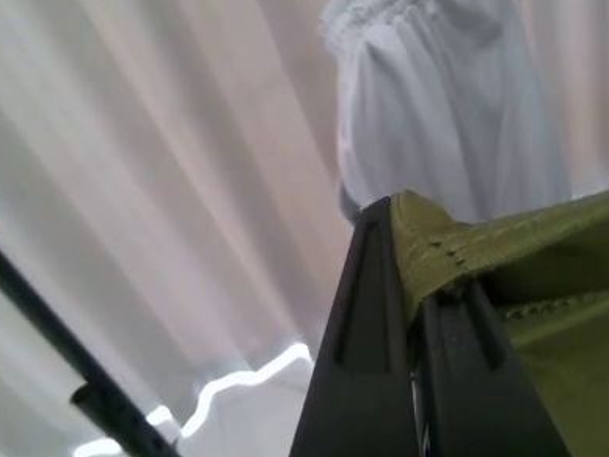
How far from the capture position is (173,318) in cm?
132.7

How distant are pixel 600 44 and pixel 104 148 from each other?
1220 millimetres

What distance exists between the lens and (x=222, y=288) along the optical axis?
1.319m

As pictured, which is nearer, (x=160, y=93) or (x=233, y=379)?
(x=160, y=93)

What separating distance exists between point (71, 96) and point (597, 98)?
1290 millimetres

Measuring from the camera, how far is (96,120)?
3.445ft

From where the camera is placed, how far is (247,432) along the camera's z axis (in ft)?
4.385

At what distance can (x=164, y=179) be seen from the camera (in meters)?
1.145

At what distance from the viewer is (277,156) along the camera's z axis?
46.62 inches

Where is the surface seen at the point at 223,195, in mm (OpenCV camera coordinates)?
(-182, -76, 1198)

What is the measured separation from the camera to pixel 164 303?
129.9cm

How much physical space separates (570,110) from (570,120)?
2.7 centimetres

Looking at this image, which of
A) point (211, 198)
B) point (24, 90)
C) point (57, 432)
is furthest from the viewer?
point (57, 432)

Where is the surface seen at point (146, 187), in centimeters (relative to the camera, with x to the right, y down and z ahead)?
(-33.8, -8.9, 114.4)

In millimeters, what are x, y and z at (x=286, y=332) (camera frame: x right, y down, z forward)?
(-46, 289, 1441)

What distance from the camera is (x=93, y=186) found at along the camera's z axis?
111.3 centimetres

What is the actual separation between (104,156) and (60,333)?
64.4 centimetres

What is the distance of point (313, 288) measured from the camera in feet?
4.545

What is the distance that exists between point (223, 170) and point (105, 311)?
446 mm

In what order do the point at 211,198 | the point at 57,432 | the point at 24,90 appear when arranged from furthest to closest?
the point at 57,432, the point at 211,198, the point at 24,90

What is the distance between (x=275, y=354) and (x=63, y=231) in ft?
2.118

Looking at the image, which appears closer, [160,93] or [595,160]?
[160,93]
